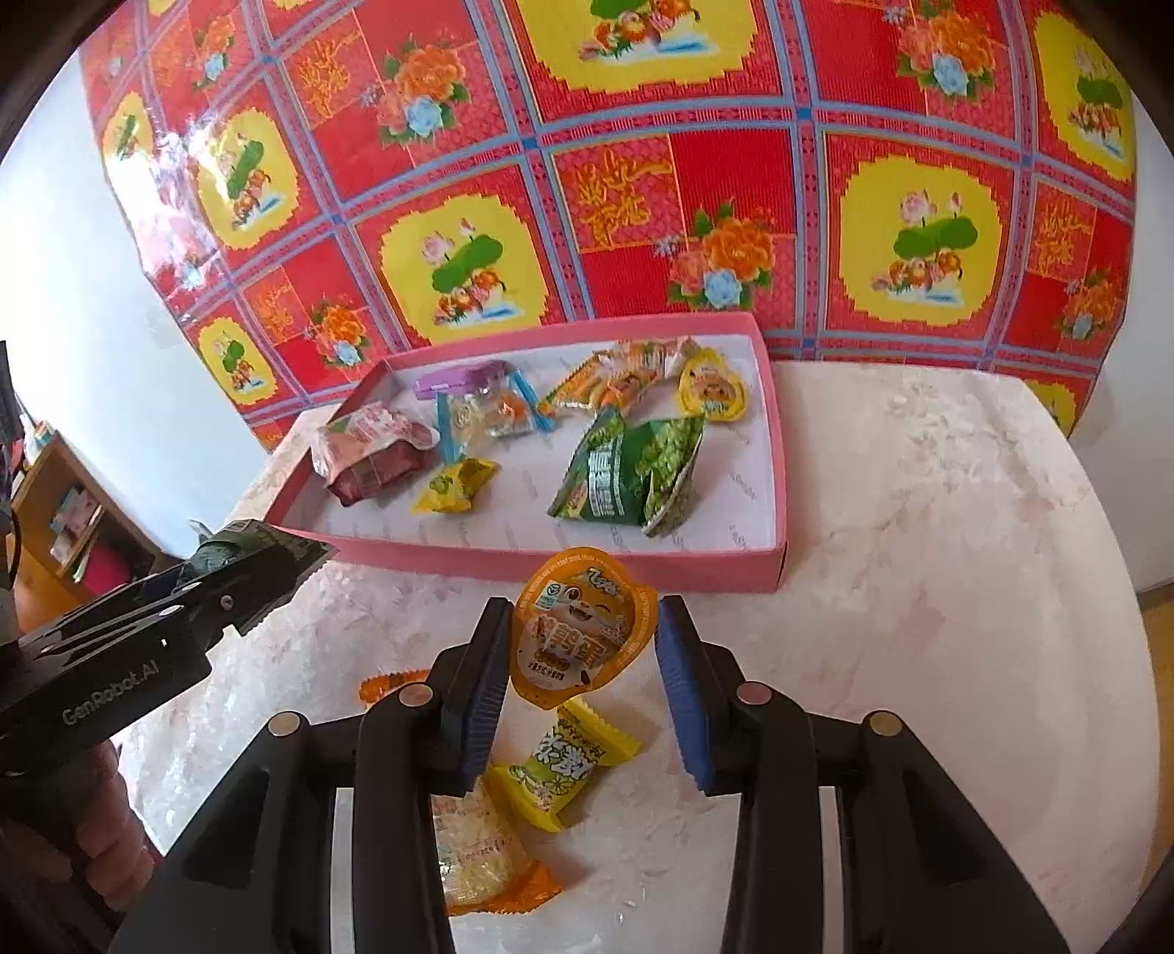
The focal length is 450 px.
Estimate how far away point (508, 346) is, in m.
0.30
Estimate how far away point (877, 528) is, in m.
0.17
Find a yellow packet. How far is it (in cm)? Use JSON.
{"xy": [585, 617], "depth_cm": 11.4}
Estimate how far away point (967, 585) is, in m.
0.14
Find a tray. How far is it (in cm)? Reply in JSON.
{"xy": [748, 485], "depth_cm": 20.1}
